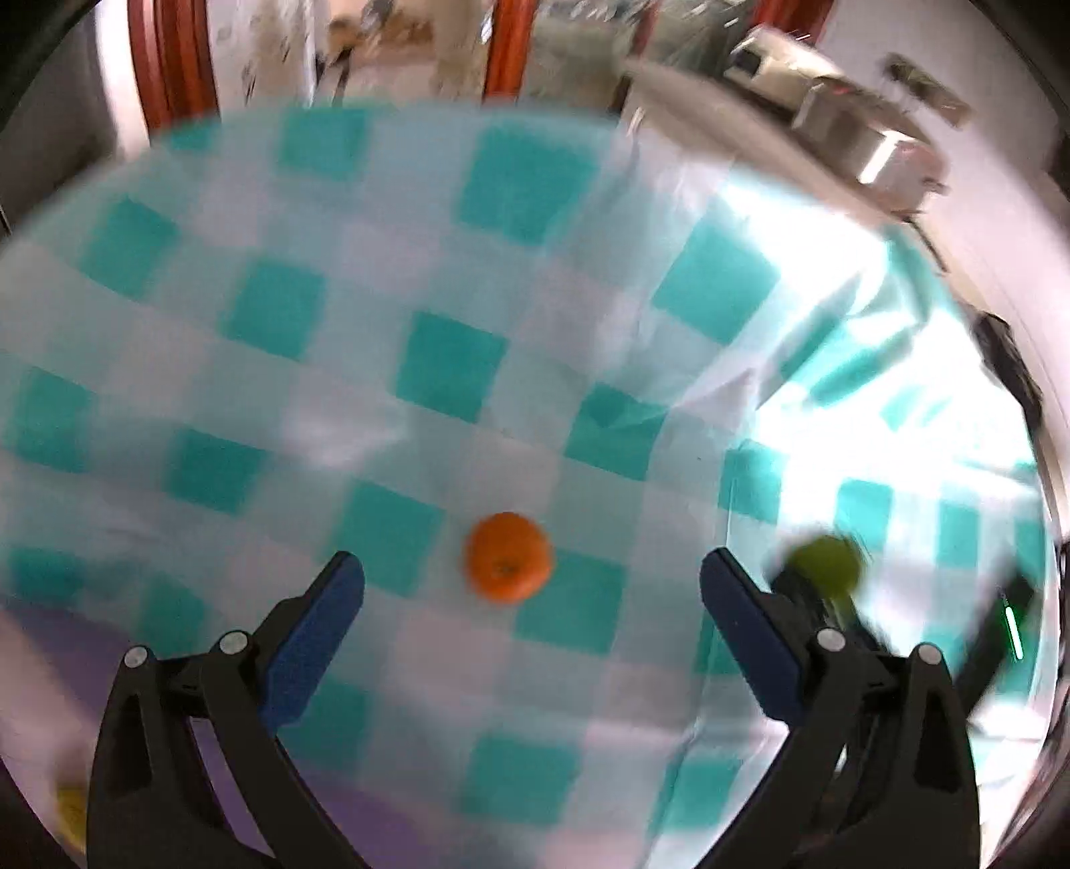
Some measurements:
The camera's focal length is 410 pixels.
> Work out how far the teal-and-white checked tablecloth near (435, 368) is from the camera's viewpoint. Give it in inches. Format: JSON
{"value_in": 9.2}
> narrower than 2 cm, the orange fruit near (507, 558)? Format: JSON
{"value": false}
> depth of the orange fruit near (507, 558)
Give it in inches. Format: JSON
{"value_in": 7.6}
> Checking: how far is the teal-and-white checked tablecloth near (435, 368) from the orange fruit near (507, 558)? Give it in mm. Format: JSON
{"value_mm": 116}
